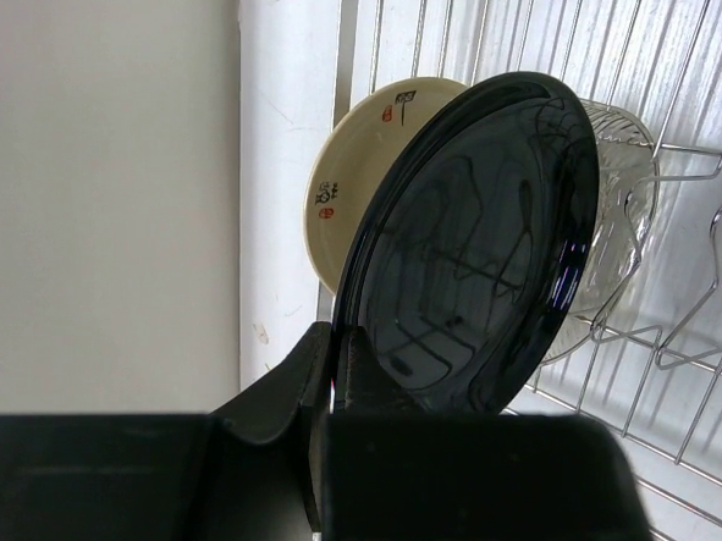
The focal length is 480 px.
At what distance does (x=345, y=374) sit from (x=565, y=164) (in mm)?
132

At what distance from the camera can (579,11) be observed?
291 millimetres

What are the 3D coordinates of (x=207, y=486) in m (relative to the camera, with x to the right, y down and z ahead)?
(-0.014, 0.019, 0.042)

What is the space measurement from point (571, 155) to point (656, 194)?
0.432 feet

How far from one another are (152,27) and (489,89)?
0.448 meters

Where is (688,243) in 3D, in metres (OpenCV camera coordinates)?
(0.186, -0.015, 0.272)

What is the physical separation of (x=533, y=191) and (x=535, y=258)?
30 mm

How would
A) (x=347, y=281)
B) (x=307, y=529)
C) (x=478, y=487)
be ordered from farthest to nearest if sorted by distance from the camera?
(x=347, y=281)
(x=307, y=529)
(x=478, y=487)

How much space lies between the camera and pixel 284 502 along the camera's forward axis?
6.2 centimetres

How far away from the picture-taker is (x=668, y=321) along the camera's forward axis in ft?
0.939

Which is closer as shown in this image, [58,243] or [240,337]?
[58,243]

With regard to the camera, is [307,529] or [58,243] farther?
[58,243]

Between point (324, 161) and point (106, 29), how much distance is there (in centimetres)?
33.0

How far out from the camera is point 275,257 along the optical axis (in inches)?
22.11

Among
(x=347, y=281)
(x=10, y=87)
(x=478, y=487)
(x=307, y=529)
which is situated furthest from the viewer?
(x=10, y=87)

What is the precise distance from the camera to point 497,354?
0.665 ft

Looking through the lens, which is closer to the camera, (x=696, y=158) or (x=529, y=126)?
(x=529, y=126)

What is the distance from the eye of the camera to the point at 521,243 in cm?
19.1

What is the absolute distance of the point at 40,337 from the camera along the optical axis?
0.484 m

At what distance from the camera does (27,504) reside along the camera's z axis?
30 mm

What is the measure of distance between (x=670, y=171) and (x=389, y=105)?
0.164 meters

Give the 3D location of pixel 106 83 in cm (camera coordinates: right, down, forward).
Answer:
(-24.6, -18.1, 46.1)

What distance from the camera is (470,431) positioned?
0.109 ft
